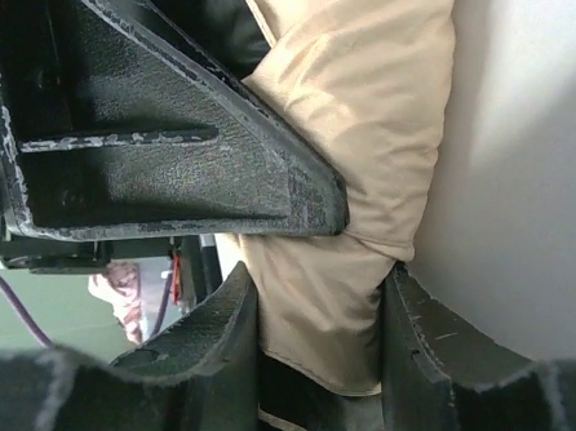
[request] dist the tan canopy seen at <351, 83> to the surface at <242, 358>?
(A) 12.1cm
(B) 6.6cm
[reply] B
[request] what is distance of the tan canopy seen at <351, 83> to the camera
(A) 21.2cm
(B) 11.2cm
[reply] B
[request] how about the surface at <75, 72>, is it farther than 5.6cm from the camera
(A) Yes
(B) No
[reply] A
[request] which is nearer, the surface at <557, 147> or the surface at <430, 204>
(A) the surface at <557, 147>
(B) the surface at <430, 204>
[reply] A
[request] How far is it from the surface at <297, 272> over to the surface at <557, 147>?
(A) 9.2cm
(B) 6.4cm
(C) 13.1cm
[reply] B
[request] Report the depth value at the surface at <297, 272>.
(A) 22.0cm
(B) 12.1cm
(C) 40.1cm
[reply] B
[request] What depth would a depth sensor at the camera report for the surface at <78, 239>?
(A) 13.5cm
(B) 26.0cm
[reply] A
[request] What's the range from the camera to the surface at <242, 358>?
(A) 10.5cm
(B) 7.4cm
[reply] B
